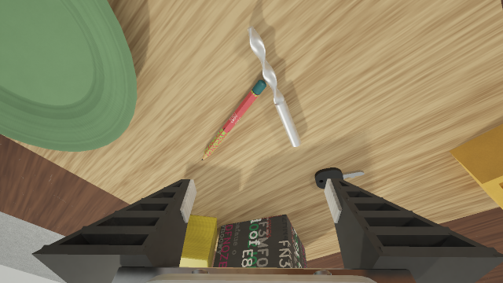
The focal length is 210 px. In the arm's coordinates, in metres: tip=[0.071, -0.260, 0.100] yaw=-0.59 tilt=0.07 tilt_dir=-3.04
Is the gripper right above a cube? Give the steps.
Cube: at (199, 242)
Going straight down, the gripper lands at: (263, 106)
Gap right in the picture ~ -0.075 m
Gap up in the picture ~ -0.158 m
Picture right, in the arm's axes = (cos(yaw), sin(yaw)) = (cos(-0.59), sin(-0.59)) = (0.831, -0.556)
Picture up, in the arm's axes = (-sin(yaw), cos(yaw)) = (0.556, 0.831)
Move = gap right * picture right + gap up * picture up = -0.075 * (0.831, -0.556) + (-0.158) * (0.556, 0.831) = (-0.150, -0.090) m
New position = tip + move = (0.071, -0.260) + (-0.150, -0.090) = (-0.079, -0.350) m
Distance to move = sqrt((-0.150)**2 + (-0.090)**2) = 0.175 m
Lined up (within 0.02 m)? 0.175 >= 0.02, so no
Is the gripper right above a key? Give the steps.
Key: at (333, 174)
Going straight down, the gripper lands at: (263, 106)
Gap right in the picture ~ 0.068 m
Gap up in the picture ~ -0.071 m
Picture right, in the arm's axes = (cos(yaw), sin(yaw)) = (cos(-0.59), sin(-0.59)) = (0.831, -0.556)
Picture up, in the arm's axes = (-sin(yaw), cos(yaw)) = (0.556, 0.831)
Move = gap right * picture right + gap up * picture up = 0.068 * (0.831, -0.556) + (-0.071) * (0.556, 0.831) = (0.017, -0.097) m
New position = tip + move = (0.071, -0.260) + (0.017, -0.097) = (0.088, -0.357) m
Distance to move = sqrt(0.017**2 + (-0.097)**2) = 0.098 m
Lined up (within 0.02 m)? 0.098 >= 0.02, so no
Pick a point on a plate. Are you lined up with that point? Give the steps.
Plate: at (64, 74)
Going straight down, the gripper lands at: (263, 106)
Gap right in the picture ~ -0.151 m
Gap up in the picture ~ 0.030 m
Picture right, in the arm's axes = (cos(yaw), sin(yaw)) = (cos(-0.59), sin(-0.59)) = (0.831, -0.556)
Picture up, in the arm's axes = (-sin(yaw), cos(yaw)) = (0.556, 0.831)
Move = gap right * picture right + gap up * picture up = -0.151 * (0.831, -0.556) + 0.030 * (0.556, 0.831) = (-0.109, 0.109) m
New position = tip + move = (0.071, -0.260) + (-0.109, 0.109) = (-0.038, -0.151) m
Distance to move = sqrt((-0.109)**2 + 0.109**2) = 0.154 m
Lined up (within 0.02 m)? 0.154 >= 0.02, so no
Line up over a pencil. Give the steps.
Pencil: at (235, 117)
Going straight down, the gripper lands at: (263, 106)
Gap right in the picture ~ -0.023 m
Gap up in the picture ~ -0.006 m
Picture right, in the arm's axes = (cos(yaw), sin(yaw)) = (cos(-0.59), sin(-0.59)) = (0.831, -0.556)
Picture up, in the arm's axes = (-sin(yaw), cos(yaw)) = (0.556, 0.831)
Move = gap right * picture right + gap up * picture up = -0.023 * (0.831, -0.556) + (-0.006) * (0.556, 0.831) = (-0.022, 0.008) m
New position = tip + move = (0.071, -0.260) + (-0.022, 0.008) = (0.049, -0.252) m
Distance to move = sqrt((-0.022)**2 + 0.008**2) = 0.023 m
Lined up already (within 0.02 m)? 0.023 >= 0.02, so no
